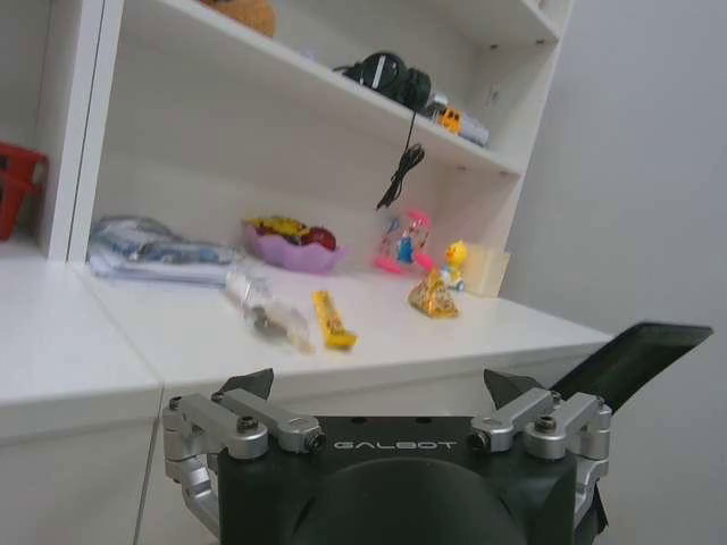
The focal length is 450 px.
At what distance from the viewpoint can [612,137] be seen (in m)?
1.29

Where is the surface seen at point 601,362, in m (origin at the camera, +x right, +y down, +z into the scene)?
(0.326, 0.118, 0.598)

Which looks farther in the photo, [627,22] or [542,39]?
[627,22]

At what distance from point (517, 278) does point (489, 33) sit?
740 millimetres

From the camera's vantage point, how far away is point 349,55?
989mm

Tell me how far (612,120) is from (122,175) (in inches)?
51.20

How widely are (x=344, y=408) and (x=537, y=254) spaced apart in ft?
3.92

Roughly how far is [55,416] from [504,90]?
1261mm

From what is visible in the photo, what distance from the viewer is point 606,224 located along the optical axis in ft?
4.27

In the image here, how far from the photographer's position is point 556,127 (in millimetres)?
1410

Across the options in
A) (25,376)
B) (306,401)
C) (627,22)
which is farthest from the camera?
(627,22)

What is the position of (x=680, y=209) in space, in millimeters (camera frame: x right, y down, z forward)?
(855, -177, 1175)

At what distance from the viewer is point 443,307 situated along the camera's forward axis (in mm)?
724

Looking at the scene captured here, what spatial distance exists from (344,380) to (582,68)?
1.40 m

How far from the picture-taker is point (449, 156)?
3.715 feet

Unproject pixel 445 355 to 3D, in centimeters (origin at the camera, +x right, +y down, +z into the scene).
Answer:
(9.8, 9.2, 50.8)

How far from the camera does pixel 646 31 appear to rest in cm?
124.4

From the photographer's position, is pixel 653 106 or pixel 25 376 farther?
pixel 653 106

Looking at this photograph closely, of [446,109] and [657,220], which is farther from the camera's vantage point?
[657,220]

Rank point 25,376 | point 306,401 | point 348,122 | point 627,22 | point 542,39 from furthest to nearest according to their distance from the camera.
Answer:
point 627,22 > point 542,39 > point 348,122 > point 306,401 > point 25,376

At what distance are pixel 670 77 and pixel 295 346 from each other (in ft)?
4.40

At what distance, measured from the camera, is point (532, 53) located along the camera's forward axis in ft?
3.79

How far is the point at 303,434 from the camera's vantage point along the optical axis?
117mm
